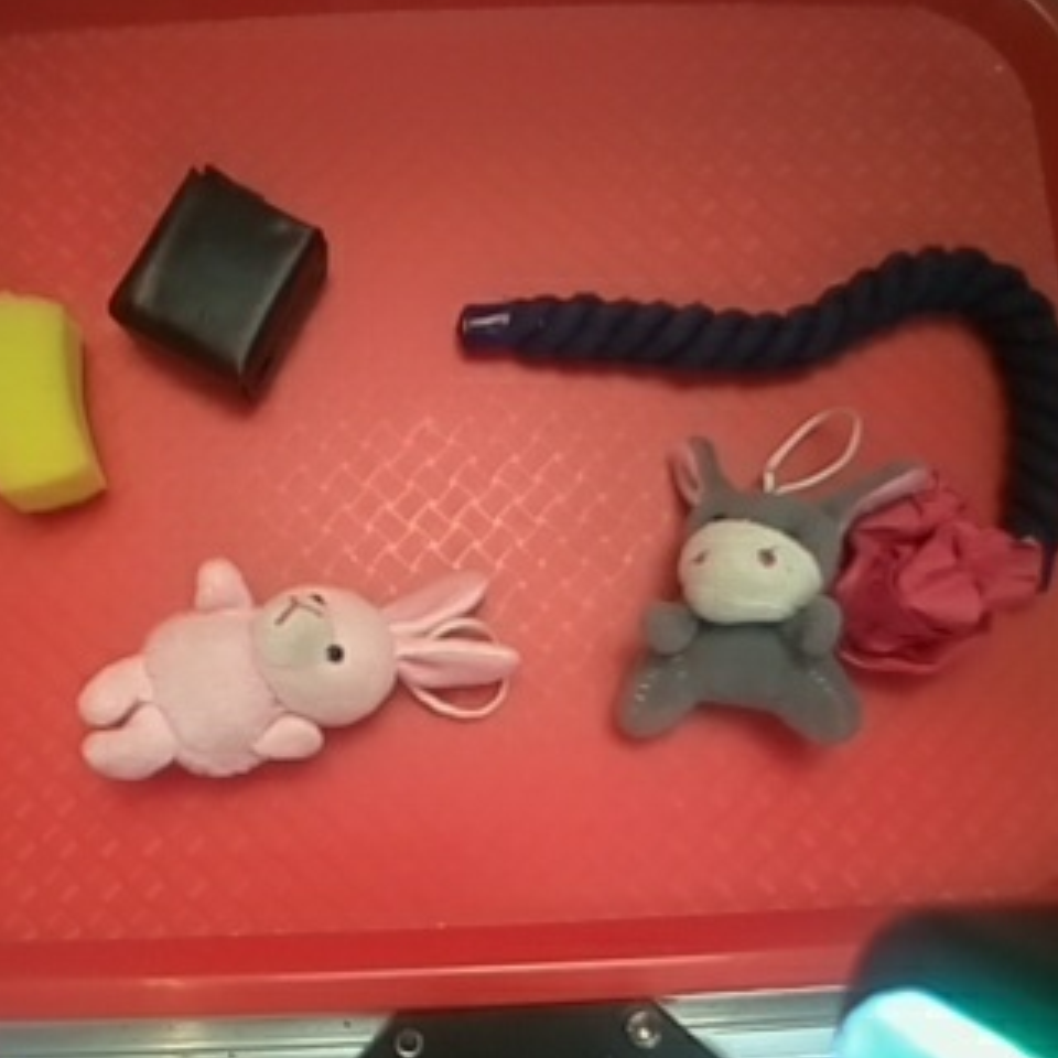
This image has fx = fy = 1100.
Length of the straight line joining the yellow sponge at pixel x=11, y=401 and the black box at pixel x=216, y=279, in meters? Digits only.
0.061

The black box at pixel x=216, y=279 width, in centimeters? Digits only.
4.5

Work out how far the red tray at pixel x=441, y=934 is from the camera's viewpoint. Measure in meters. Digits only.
0.286

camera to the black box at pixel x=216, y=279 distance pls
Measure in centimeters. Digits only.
28.1

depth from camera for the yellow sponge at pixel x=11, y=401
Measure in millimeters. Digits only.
273

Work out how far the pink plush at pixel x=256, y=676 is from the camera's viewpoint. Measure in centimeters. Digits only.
26.3

